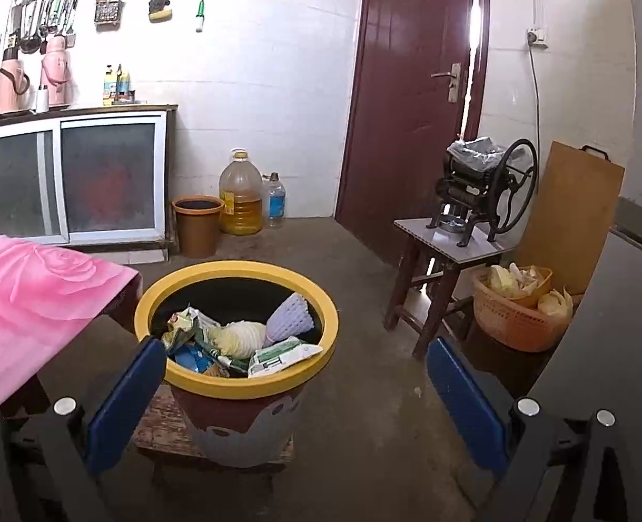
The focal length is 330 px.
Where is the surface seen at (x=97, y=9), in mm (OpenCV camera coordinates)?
(-1208, -1384, 1033)

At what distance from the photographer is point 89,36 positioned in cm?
113.5

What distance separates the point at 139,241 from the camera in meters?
1.33

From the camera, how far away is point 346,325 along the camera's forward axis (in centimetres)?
124.9

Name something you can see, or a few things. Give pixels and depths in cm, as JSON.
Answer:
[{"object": "yellow-rimmed bin", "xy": [324, 324], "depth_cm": 42.3}]

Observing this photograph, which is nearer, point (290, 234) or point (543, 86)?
point (543, 86)

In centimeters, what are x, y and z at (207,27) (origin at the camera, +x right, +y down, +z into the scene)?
(-64.4, -136.8, 144.6)

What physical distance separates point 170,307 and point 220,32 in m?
1.80

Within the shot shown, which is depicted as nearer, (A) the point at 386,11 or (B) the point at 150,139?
(B) the point at 150,139

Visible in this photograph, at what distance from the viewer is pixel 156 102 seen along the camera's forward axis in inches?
60.32

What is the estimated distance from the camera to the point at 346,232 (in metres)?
2.18

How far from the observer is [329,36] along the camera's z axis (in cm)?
177.2

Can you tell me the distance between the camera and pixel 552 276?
860 millimetres

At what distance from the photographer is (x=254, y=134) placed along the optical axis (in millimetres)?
1896

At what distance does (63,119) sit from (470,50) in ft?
5.81

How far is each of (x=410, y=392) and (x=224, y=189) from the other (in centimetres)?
147.9

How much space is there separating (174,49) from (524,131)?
1.83m

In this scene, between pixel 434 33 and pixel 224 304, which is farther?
pixel 434 33
